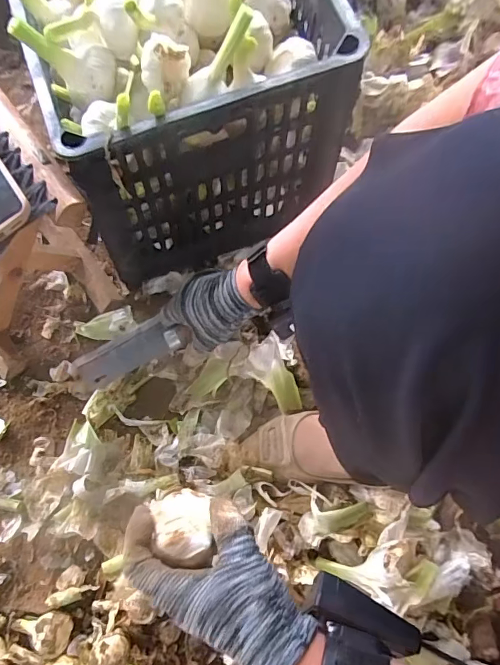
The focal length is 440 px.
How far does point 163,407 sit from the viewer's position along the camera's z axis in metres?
0.555

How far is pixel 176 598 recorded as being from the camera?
9.52 inches

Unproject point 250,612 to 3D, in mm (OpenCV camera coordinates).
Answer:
(0, 167, 234)

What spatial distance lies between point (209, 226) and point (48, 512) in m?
0.408

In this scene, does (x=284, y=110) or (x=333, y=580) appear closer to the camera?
(x=333, y=580)

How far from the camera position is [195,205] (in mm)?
548

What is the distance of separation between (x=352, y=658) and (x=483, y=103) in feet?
1.090

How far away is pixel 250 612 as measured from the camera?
0.770 ft

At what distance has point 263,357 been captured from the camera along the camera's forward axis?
539 mm

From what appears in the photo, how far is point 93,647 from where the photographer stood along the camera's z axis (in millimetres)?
402

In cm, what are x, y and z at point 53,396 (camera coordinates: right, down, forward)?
(-26.0, 8.8, 53.5)

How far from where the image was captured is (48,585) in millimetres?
425

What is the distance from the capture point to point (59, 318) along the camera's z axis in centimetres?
58.7

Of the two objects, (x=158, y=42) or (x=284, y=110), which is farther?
(x=284, y=110)

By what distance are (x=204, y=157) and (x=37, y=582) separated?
502 mm

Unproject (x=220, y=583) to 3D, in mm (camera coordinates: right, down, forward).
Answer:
(-19, 157, 246)

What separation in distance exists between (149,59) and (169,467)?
39.8cm

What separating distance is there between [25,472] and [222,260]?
0.384m

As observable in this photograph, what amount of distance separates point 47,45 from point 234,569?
466 mm

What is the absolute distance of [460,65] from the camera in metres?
0.725
